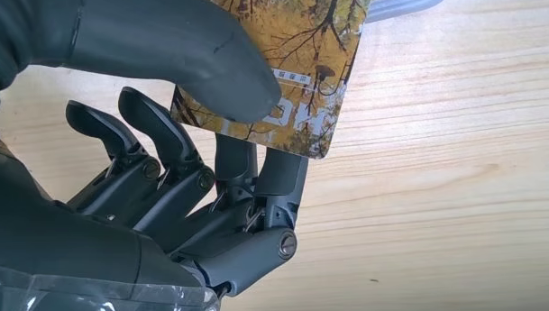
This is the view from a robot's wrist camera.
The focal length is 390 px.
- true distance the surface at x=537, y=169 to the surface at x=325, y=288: 16.9 cm
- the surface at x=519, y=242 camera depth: 27.0 cm
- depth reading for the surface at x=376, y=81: 20.1 cm
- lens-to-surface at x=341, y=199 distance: 25.1 cm
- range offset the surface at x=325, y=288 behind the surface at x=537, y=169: 7.8 cm
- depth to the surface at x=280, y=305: 32.4 cm
